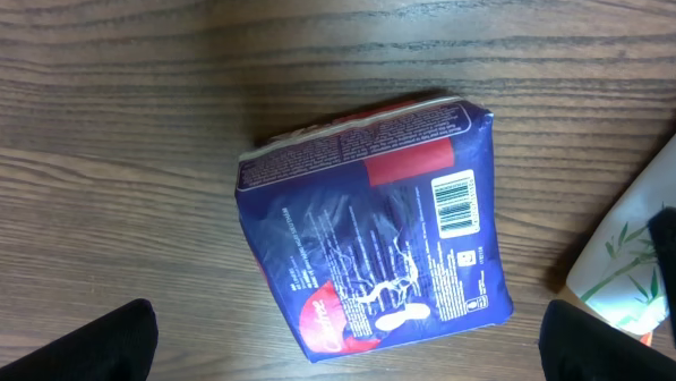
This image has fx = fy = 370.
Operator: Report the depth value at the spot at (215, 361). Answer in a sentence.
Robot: It's roughly 299 mm from the lens.
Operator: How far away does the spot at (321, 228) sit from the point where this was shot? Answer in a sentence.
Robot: The camera is 169 mm from the spot at (321, 228).
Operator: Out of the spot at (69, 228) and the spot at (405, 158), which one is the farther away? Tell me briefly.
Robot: Farther: the spot at (69, 228)
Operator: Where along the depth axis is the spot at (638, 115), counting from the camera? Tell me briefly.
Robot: Looks like 204 mm.
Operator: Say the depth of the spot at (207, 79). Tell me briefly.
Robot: Somewhere near 195 mm.
